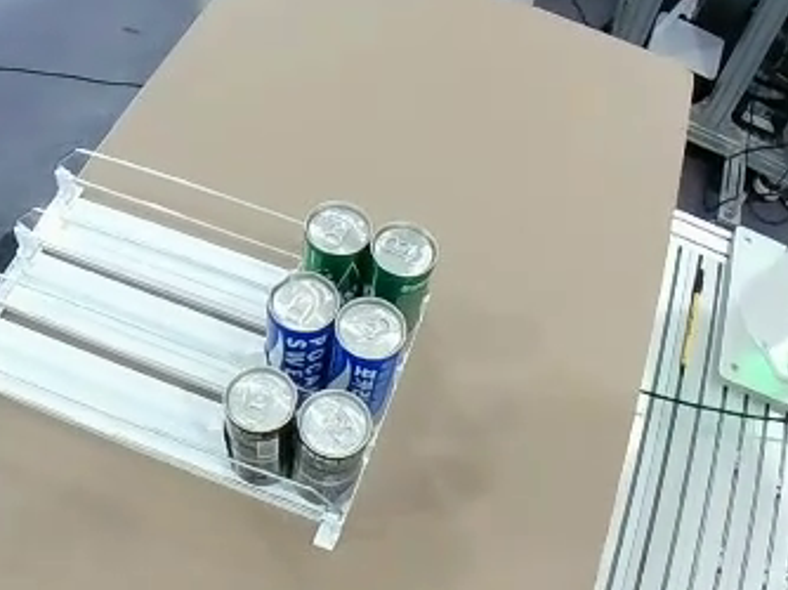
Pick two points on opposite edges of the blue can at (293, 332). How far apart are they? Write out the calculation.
Physical size: about 4.8 cm
Opposite edges: (267, 332), (333, 332)
Size in pixels = 333 - 267 = 66 px
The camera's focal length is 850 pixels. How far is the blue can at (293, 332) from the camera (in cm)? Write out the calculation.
Distance from the camera = focal length * physical size / size in pixels = 850 * 4.8 / 66 = 61.8 cm
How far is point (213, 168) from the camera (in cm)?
83.5
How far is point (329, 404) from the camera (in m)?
0.59
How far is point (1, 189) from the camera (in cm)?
190.9
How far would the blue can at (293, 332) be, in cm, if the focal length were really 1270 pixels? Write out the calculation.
Distance from the camera = focal length * physical size / size in pixels = 1270 * 4.8 / 66 = 92.4 cm
